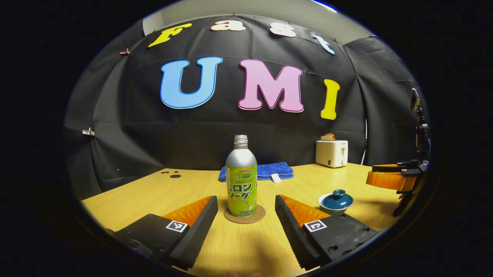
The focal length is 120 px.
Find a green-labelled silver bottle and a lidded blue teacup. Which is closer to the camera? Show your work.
Green-labelled silver bottle: pixel (241, 181), depth ~ 20.8 cm
Lidded blue teacup: pixel (336, 200), depth ~ 15.3 cm
Depths: 15.3 < 20.8
Closer: lidded blue teacup
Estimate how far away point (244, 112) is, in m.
0.552
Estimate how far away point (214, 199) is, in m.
0.128
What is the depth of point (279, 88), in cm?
54.8
